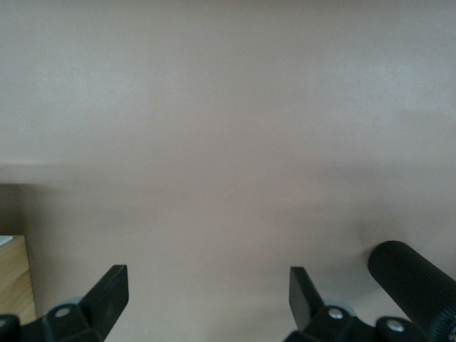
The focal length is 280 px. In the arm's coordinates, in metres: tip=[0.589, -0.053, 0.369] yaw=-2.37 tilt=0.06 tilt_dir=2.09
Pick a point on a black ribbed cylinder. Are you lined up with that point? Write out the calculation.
Black ribbed cylinder: at (410, 277)
Where the gripper would land: (225, 169)
Error right in the picture ≈ 0.310 m
Error up in the picture ≈ -0.172 m
Picture right, in the arm's axes = (cos(yaw), sin(yaw)) = (cos(-2.37), sin(-2.37)) = (-0.717, -0.697)
Picture up, in the arm's axes = (-sin(yaw), cos(yaw)) = (0.697, -0.717)
Move = error right · picture right + error up · picture up = 0.310 · (-0.717, -0.697) + (-0.172) · (0.697, -0.717) = (-0.342, -0.093) m
Target = tip + move = (0.589, -0.053) + (-0.342, -0.093) = (0.247, -0.146) m
Distance to move = √((-0.342)² + (-0.093)²) = 0.354 m
Lined up (within 0.02 m)? 0.354 ≥ 0.02, so no
